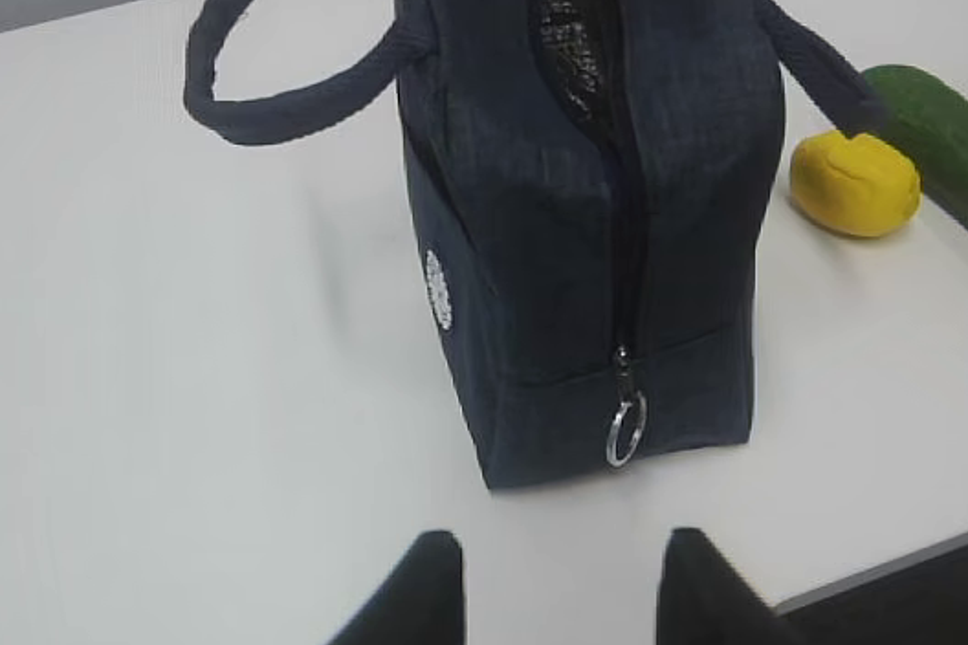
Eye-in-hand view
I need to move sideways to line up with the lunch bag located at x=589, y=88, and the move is 10 mm to the right.
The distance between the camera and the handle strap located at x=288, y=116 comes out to 266 mm.
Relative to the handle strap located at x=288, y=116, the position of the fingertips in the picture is lower.
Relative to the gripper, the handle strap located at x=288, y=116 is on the left.
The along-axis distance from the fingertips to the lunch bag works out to 162 mm.
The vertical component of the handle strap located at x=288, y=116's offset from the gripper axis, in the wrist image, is 43 mm up.
